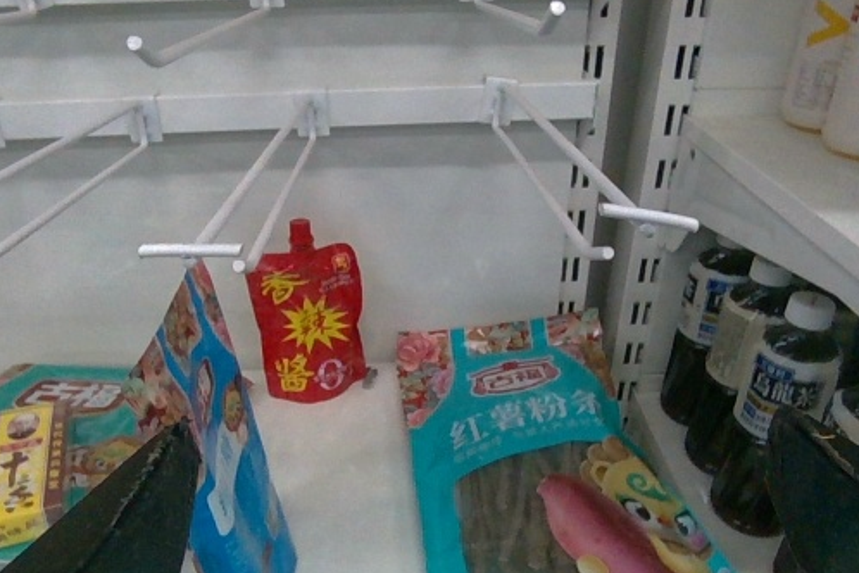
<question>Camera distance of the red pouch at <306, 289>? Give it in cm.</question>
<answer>59.9 centimeters, roughly.</answer>
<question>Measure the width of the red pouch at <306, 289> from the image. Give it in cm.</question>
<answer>Somewhere near 9.3 centimeters.</answer>
